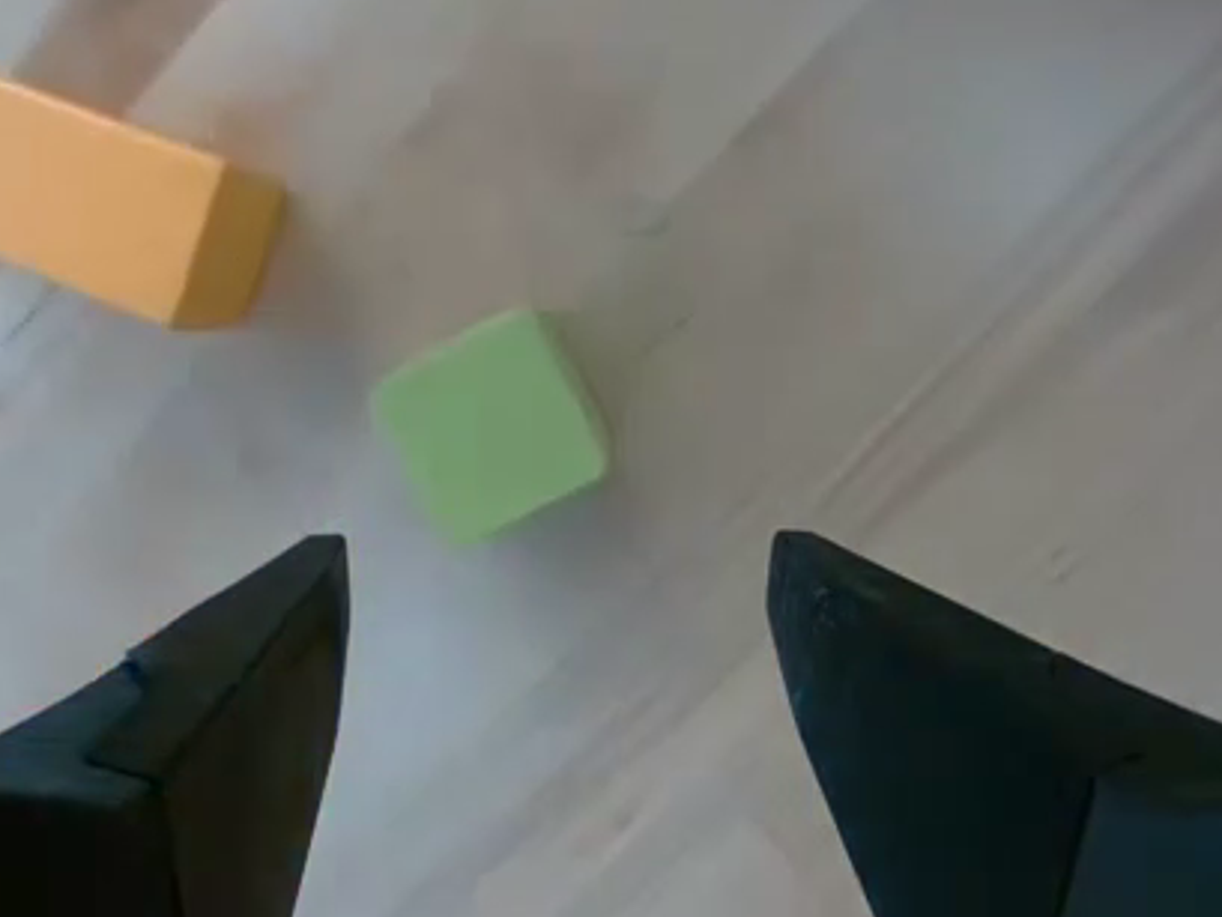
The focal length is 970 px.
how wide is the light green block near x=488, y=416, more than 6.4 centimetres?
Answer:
no
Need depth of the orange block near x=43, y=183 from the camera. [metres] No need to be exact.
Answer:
0.16 metres
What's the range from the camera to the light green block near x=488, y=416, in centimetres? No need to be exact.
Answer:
15 centimetres
